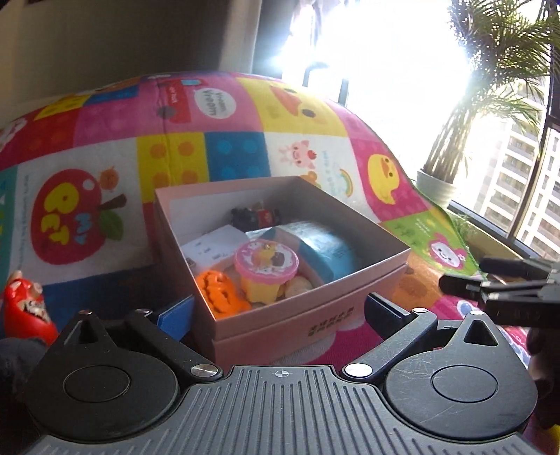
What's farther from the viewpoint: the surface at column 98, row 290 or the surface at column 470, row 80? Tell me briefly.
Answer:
the surface at column 470, row 80
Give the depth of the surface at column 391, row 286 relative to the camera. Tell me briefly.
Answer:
23.0 cm, roughly.
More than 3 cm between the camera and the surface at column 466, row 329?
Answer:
yep
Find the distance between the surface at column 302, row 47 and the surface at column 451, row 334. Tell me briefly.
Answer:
~296.8 cm
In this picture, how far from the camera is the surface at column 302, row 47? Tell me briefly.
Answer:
Depth: 227.4 cm.
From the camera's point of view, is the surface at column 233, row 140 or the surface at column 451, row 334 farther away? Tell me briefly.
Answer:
Looks like the surface at column 233, row 140.
